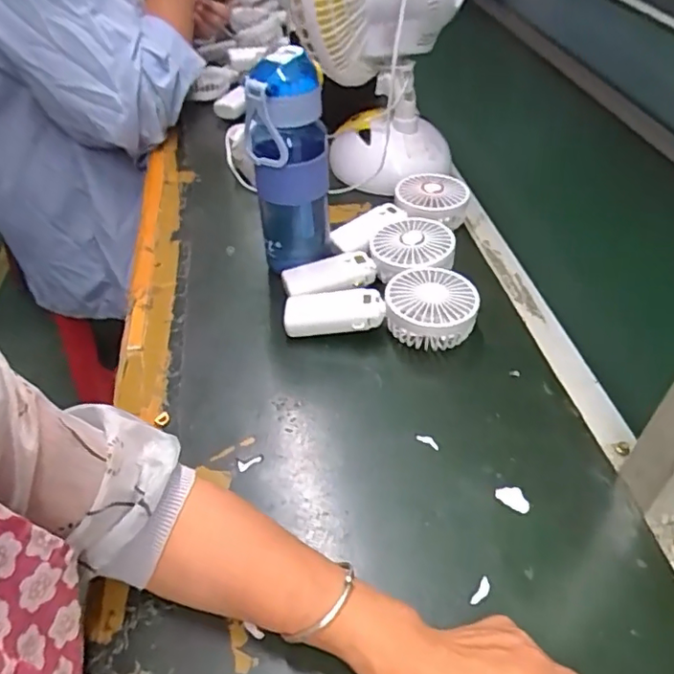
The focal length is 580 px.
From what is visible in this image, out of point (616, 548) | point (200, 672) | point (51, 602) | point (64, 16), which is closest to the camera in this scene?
point (51, 602)

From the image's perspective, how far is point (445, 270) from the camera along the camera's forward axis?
576mm

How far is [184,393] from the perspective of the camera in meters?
0.517

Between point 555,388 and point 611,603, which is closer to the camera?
point 611,603

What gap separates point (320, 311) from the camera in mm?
555

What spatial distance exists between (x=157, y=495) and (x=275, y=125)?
0.332m

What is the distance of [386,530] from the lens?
0.426m

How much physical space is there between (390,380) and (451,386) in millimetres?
56

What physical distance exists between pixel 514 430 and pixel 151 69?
27.86 inches

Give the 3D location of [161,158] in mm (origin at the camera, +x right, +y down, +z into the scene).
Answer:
(-255, -260, 843)

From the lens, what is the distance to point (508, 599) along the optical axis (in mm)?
385

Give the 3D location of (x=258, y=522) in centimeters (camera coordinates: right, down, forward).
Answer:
(-5.2, 12.4, 38.7)

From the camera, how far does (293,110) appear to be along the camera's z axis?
0.525 meters

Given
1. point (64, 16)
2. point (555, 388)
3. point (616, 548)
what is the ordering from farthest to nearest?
point (64, 16)
point (555, 388)
point (616, 548)

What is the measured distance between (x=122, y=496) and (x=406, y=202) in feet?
1.494

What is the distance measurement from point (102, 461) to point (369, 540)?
194 millimetres

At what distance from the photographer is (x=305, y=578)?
357 millimetres

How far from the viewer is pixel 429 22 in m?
0.655

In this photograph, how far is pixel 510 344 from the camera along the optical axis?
56.7cm

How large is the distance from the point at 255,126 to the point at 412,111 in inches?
10.91

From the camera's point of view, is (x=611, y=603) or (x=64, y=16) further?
(x=64, y=16)

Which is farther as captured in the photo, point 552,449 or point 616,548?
point 552,449

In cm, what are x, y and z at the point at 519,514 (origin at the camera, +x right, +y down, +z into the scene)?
(13.5, 13.2, 43.0)
